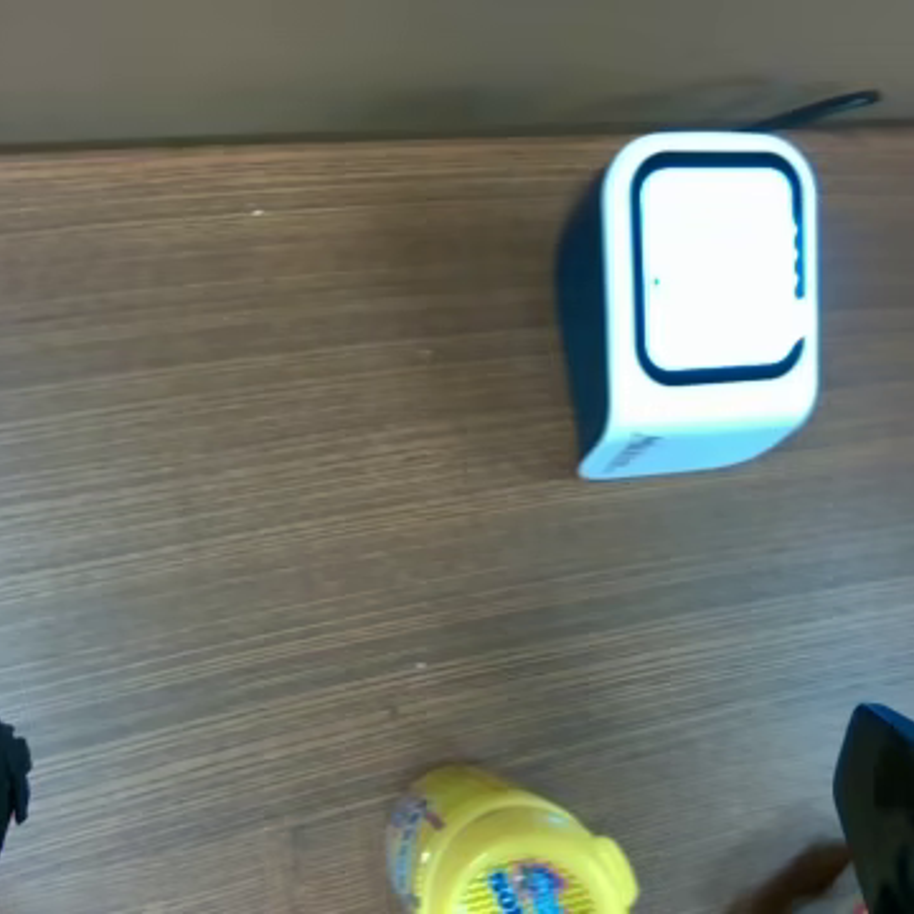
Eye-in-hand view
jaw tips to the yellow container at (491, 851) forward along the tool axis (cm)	8.4
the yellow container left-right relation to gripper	right
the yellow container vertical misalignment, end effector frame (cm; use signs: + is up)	-12.3
